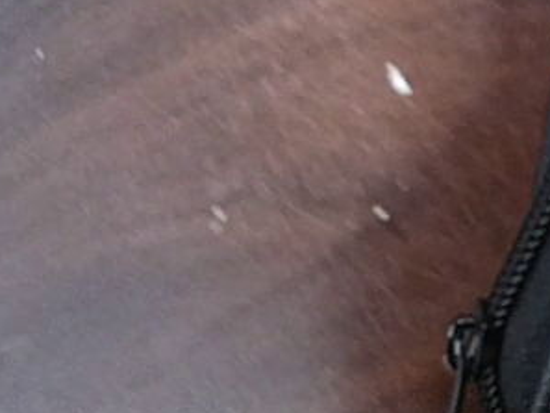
> In this picture, how far from the camera is point x=13, y=375 in centimeters?
13.3 centimeters.
> Tell me how far it is between point x=13, y=375 and point x=473, y=126. I need it in centimeters.
11.2 centimeters.
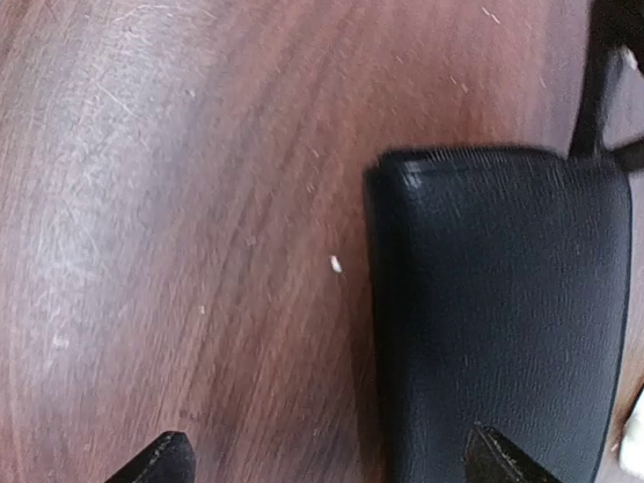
> In this picture, how far from the camera is point x=403, y=392 in centimeters?
12.5 centimeters.
> Tell me how far it is between point x=504, y=41 and point x=222, y=175. I need it in centimeters.
13.8 centimeters.
